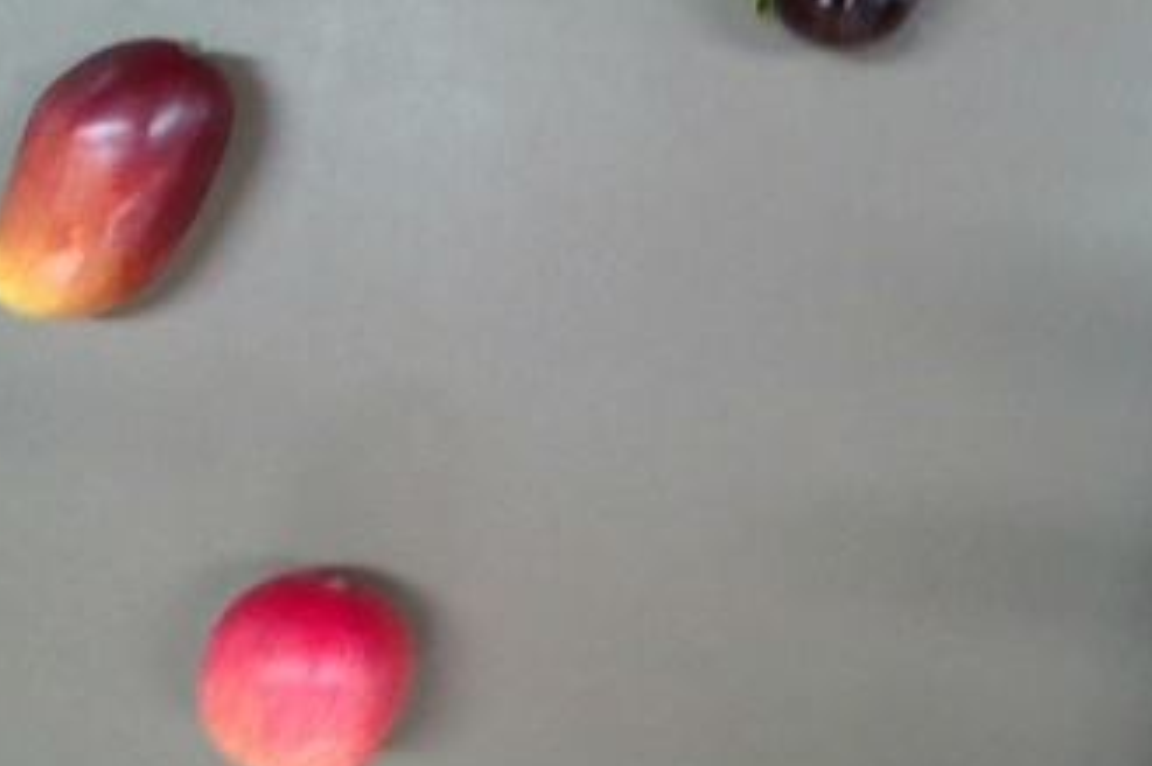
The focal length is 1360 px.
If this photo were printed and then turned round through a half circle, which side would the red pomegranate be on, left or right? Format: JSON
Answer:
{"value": "right"}
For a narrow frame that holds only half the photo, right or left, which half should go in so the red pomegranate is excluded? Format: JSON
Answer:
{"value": "right"}
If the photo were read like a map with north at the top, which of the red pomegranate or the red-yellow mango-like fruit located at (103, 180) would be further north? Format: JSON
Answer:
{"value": "the red-yellow mango-like fruit"}
